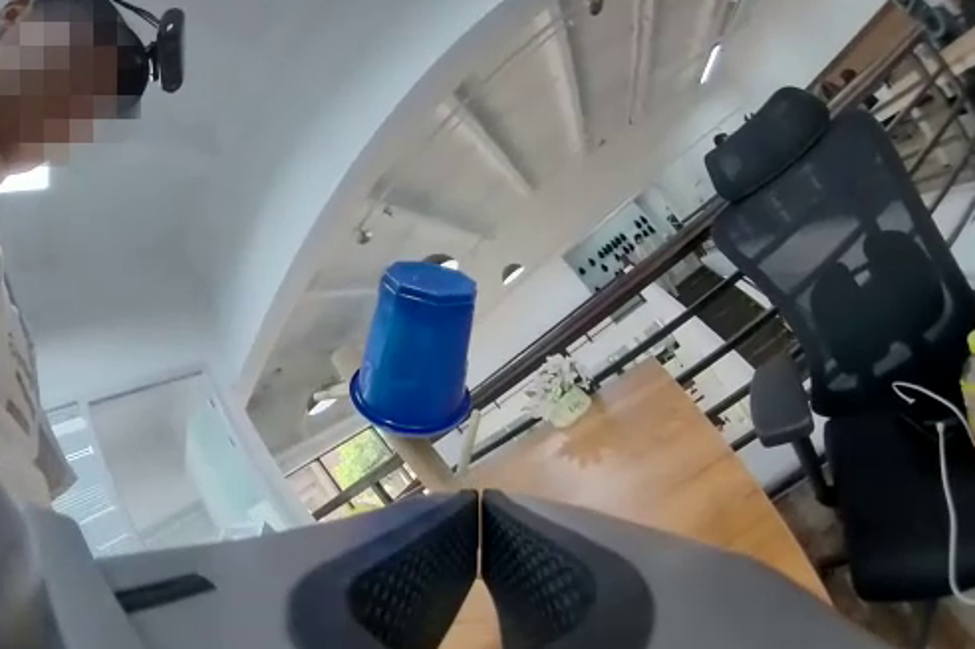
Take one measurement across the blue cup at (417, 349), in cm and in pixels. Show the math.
True size ≈ 5.5 cm
Opposite edges: (364, 347), (467, 352)
Size in pixels = √((467 − 364)² + (352 − 347)²) = 103 px
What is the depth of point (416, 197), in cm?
399.8
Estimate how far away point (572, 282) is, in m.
6.54
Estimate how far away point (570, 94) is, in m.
3.50
